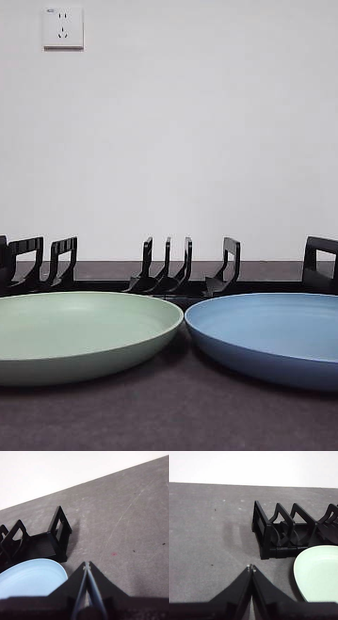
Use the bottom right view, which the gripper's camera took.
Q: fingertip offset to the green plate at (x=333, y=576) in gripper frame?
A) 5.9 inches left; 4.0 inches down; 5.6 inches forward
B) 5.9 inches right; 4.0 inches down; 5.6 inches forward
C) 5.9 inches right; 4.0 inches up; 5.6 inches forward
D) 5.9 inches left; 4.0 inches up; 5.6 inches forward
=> B
